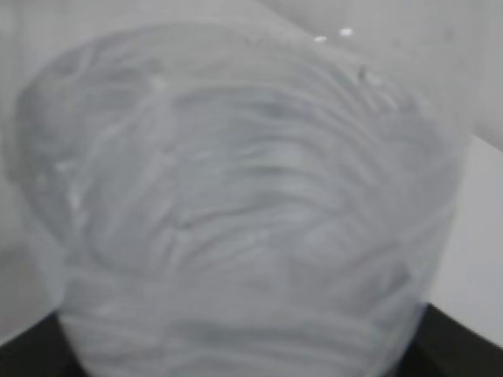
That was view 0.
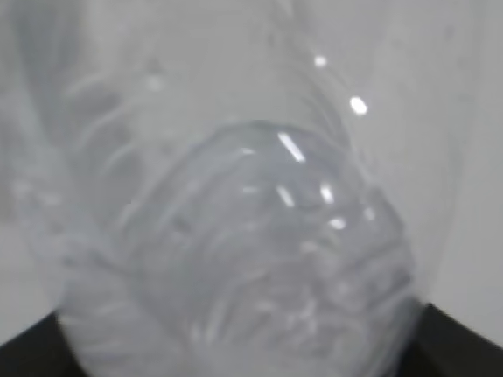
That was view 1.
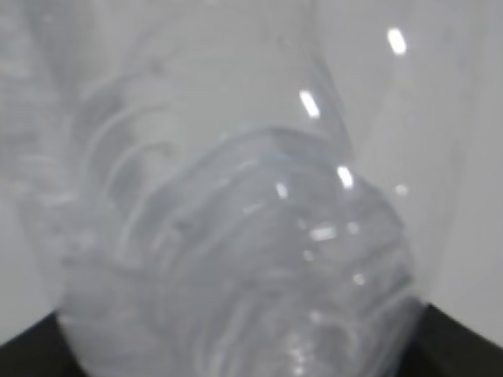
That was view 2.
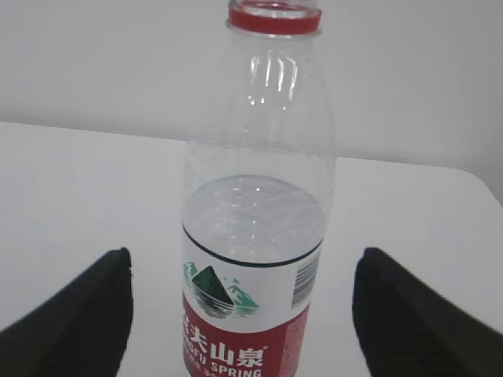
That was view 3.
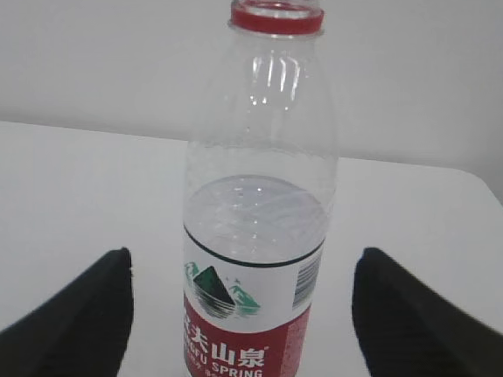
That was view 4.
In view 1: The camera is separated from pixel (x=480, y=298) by 34.7 centimeters.
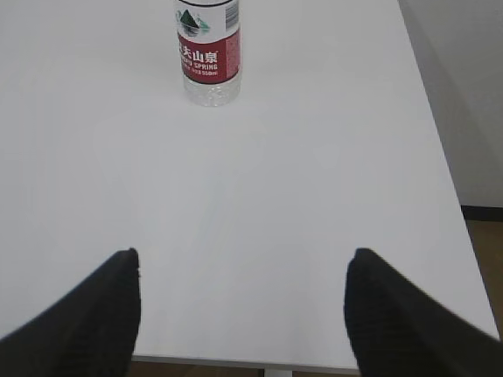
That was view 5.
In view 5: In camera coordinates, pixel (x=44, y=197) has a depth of 39.9 centimeters.
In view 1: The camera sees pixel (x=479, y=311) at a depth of 34.7 centimeters.
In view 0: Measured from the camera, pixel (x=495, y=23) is 38.9 centimeters away.
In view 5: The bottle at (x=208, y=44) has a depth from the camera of 40.6 centimeters.
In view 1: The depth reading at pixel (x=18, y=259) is 23.6 centimeters.
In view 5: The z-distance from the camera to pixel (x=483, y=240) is 125.5 centimeters.
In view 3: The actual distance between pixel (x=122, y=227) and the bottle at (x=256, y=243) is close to 23.7 centimeters.
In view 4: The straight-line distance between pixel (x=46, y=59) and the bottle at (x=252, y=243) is 43.5 centimeters.
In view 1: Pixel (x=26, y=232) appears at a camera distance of 24.2 centimeters.
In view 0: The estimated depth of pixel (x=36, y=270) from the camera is 24.4 centimeters.
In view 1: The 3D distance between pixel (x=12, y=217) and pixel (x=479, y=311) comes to 34.0 centimeters.
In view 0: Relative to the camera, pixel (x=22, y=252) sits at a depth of 25.0 centimeters.
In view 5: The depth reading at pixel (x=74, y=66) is 50.6 centimeters.
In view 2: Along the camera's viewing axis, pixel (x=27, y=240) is 23.9 centimeters out.
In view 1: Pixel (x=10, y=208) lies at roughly 24.0 centimeters from the camera.
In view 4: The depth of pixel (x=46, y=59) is 48.9 centimeters.
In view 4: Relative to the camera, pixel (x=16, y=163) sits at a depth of 44.9 centimeters.
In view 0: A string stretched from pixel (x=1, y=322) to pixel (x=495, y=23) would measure 44.3 centimeters.
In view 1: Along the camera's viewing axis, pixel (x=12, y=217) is 23.9 centimeters out.
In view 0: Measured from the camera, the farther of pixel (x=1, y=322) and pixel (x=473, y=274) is pixel (x=473, y=274).
